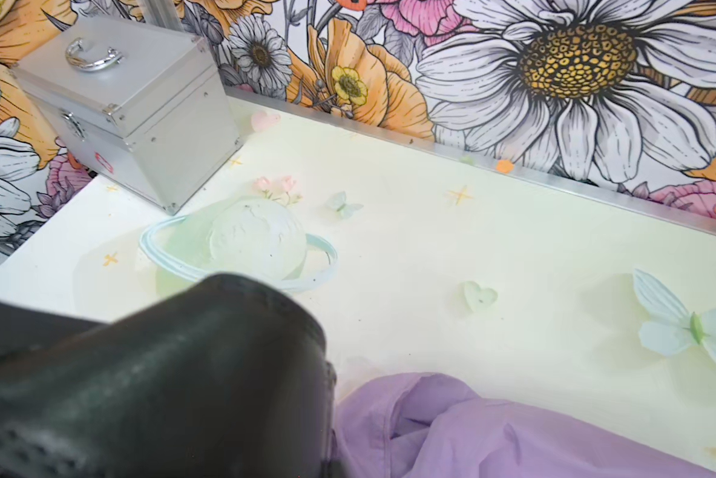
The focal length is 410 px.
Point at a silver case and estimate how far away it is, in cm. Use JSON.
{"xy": [141, 119], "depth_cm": 47.4}
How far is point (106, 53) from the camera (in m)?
0.504
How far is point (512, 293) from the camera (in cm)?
42.7
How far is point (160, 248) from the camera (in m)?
0.536
